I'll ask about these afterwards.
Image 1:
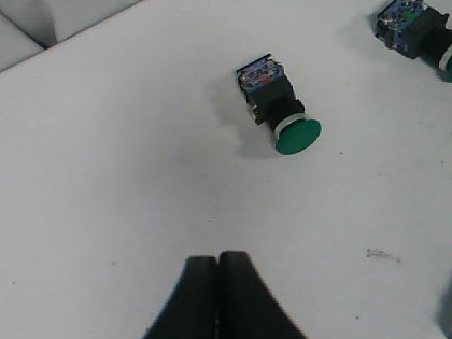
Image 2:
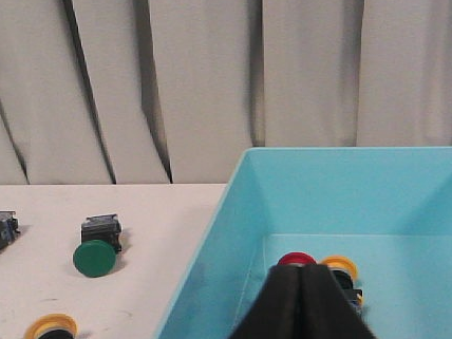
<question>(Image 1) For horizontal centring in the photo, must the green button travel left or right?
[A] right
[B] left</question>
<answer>[B]</answer>
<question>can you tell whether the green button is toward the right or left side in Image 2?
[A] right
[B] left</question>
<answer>[B]</answer>
